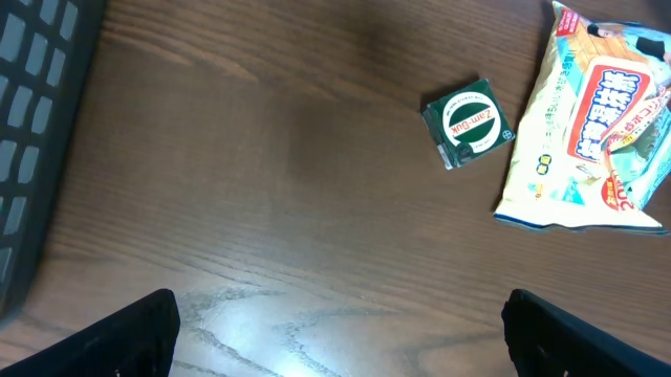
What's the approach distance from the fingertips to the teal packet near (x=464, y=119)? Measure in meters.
About 0.230 meters.
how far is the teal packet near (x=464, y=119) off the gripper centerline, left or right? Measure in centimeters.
11.4 centimeters right.
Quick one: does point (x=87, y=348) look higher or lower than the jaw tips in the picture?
Lower.
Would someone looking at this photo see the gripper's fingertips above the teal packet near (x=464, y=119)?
No.
